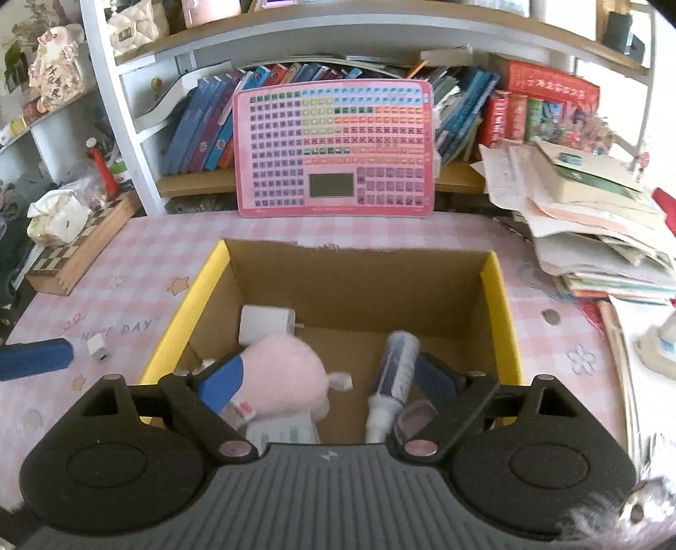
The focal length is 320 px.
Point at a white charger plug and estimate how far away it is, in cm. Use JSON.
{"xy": [266, 324], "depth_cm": 30.1}
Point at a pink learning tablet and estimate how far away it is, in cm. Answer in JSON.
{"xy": [336, 147], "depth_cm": 44.7}
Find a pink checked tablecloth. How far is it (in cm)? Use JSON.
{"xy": [140, 270], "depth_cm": 44.4}
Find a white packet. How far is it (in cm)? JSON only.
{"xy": [283, 432], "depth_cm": 18.3}
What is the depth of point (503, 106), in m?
0.415
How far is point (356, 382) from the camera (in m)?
0.287
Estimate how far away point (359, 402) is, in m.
0.271
